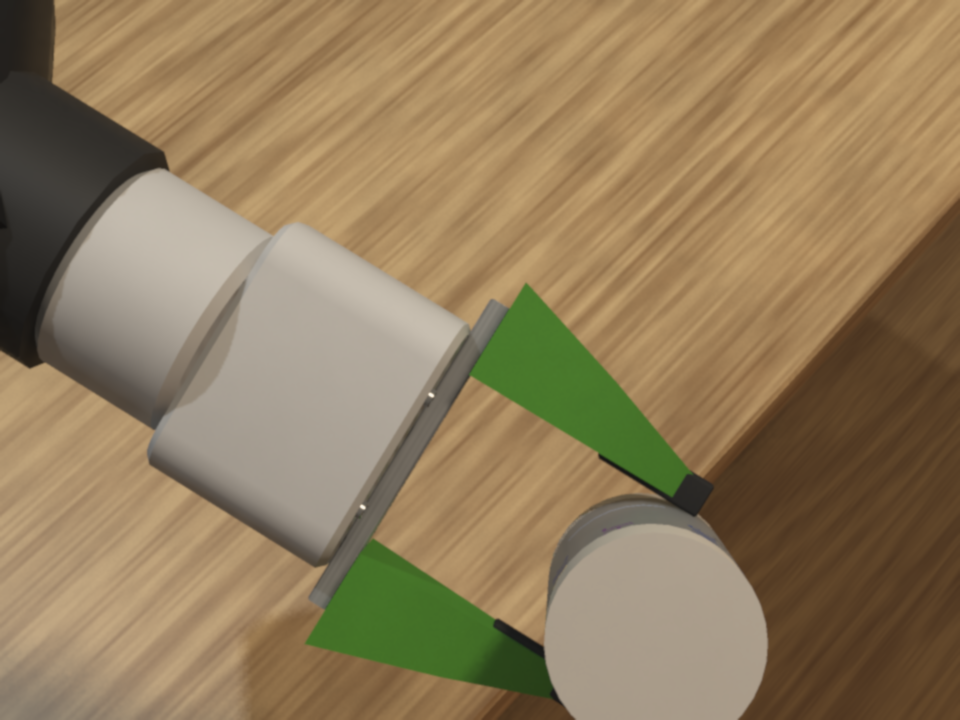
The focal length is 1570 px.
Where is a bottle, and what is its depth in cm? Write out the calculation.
Position in the image: (650, 617)
Opposite edges: (546, 606), (760, 606)
Span in pixels = 760 − 546 = 214 px
Actual span ≈ 4.9 cm
Depth = focal length × actual span / span in pixels = 1570 × 4.9 / 214 = 35.9 cm
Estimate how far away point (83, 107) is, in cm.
41.8
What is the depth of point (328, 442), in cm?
39.9
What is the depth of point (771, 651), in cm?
132.3
